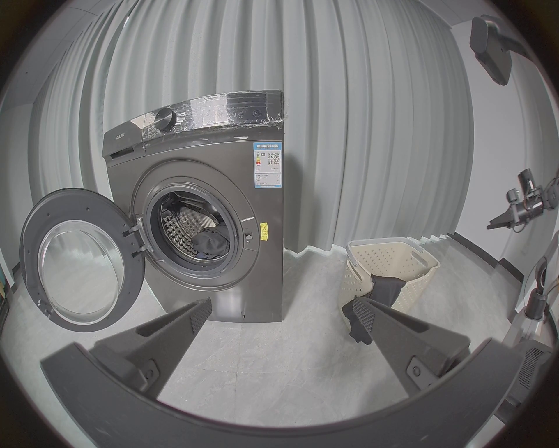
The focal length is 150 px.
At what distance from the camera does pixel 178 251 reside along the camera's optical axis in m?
0.521

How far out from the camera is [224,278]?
0.494 m

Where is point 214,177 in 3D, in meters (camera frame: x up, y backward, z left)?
(0.115, -0.360, 0.163)

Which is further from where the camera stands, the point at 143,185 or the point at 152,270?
the point at 152,270

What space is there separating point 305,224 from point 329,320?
1.991 feet

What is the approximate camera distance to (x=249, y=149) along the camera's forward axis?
0.330 metres

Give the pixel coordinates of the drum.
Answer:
(181, 221)

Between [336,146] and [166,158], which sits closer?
[166,158]

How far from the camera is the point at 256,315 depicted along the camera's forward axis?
58.0cm

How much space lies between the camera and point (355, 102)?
28.95 inches

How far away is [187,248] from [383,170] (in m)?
1.256

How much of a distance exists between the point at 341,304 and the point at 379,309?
27.62 inches

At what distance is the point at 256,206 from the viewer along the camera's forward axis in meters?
0.389

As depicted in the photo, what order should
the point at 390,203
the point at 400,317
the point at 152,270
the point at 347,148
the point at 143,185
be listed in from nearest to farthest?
the point at 400,317
the point at 143,185
the point at 152,270
the point at 347,148
the point at 390,203

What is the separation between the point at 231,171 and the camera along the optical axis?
13.80 inches

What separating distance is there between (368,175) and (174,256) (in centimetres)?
123.8

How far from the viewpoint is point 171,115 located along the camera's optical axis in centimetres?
26.8

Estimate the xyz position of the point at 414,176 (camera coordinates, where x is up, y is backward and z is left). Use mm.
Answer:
(382, -960, -1117)
